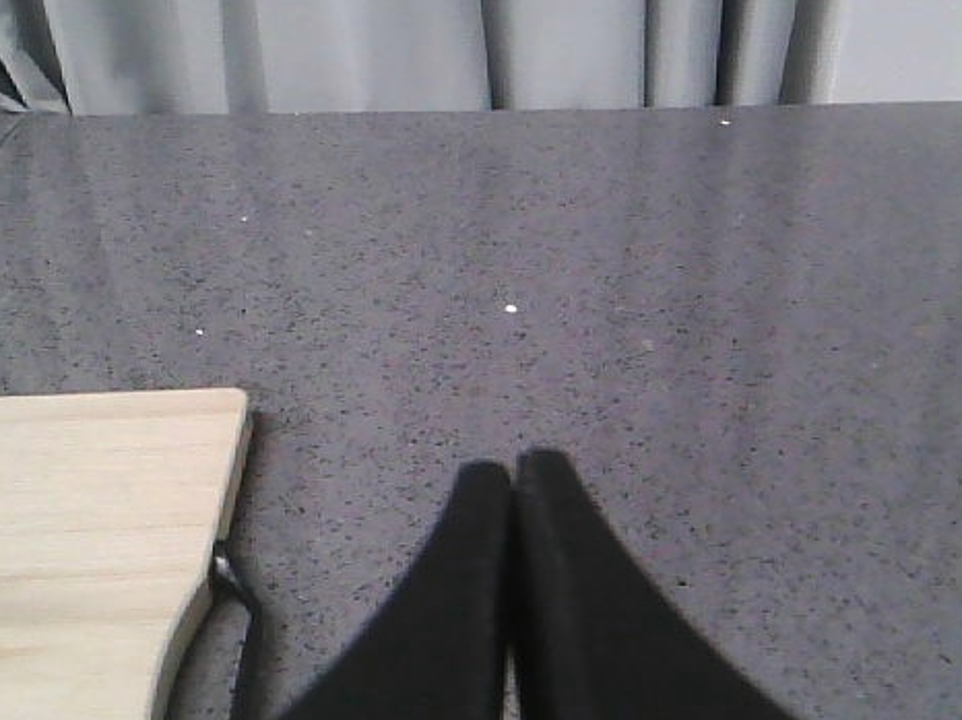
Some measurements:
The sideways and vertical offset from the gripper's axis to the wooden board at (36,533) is 168 millimetres to the left and 148 millimetres down.
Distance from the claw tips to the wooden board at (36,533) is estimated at 305 millimetres.
